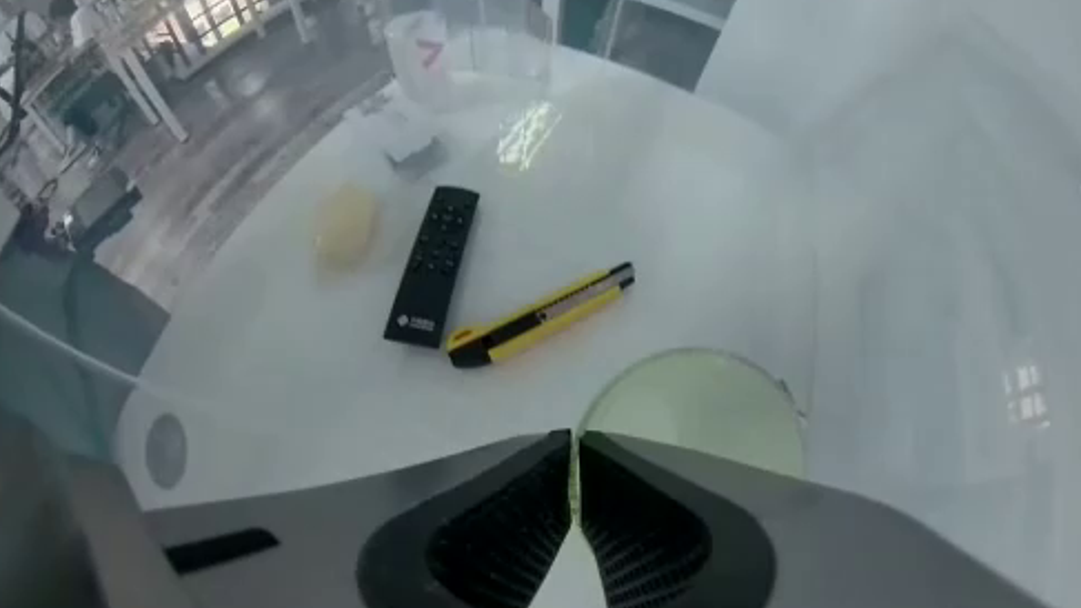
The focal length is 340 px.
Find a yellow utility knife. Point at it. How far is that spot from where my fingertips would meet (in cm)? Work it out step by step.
Where the fingertips would meet: at (553, 436), depth ≈ 10.7 cm
Yellow utility knife: at (538, 313), depth ≈ 25.5 cm
Ahead = object depth − fingertip depth = 25.5 − 10.7 = 14.8 cm
Right of the fingertips ≈ -2.1 cm
Down from the fingertips ≈ -2.6 cm
Total distance = √(ahead² + right² + down²) = √(14.8² + (-2.1)² + (-2.6)²) = 15.2 cm
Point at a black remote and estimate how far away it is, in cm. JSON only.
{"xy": [431, 265], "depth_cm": 26.1}
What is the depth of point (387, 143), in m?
0.30
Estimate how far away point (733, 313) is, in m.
0.30
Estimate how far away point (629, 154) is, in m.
0.38
